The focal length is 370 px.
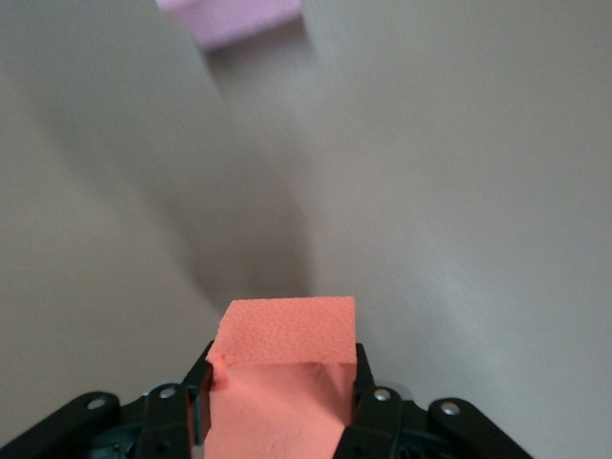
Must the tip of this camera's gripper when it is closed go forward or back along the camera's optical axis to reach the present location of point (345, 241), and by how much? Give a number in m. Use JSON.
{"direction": "forward", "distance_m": 0.069}

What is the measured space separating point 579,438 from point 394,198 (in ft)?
0.721

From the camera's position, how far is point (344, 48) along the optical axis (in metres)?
0.208

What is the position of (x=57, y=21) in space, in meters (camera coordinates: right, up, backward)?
(-0.142, 0.120, -0.209)

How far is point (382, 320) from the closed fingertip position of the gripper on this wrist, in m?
0.100

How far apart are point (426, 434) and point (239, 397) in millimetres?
63

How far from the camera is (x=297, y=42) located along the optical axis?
0.683 ft

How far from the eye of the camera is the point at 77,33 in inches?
8.26

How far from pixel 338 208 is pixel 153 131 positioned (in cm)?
12.0

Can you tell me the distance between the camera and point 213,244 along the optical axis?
0.773ft

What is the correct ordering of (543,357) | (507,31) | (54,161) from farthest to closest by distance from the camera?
(543,357) → (54,161) → (507,31)

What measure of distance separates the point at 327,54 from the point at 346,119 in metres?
0.037

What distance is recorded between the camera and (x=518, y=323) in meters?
0.242

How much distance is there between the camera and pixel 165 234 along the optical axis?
23.5 centimetres

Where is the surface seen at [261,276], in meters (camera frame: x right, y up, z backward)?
(-0.031, -0.028, -0.240)

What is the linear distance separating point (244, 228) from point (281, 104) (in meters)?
0.078

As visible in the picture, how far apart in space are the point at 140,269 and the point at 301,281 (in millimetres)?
106

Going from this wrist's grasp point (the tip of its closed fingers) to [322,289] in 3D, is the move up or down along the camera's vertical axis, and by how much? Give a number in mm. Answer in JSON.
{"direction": "up", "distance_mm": 26}

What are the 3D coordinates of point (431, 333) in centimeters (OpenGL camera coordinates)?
(8.2, -6.6, -24.6)

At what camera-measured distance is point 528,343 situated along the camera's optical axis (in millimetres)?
246

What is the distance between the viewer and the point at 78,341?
10.01 inches

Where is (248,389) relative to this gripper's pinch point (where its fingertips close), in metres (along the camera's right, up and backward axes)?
(-0.011, 0.008, 0.035)

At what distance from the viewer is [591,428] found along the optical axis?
10.19 inches

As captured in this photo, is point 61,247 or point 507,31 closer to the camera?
point 507,31

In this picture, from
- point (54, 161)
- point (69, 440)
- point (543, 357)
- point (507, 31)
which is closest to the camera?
point (69, 440)

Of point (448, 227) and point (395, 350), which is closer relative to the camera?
point (448, 227)

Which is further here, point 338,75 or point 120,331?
point 120,331
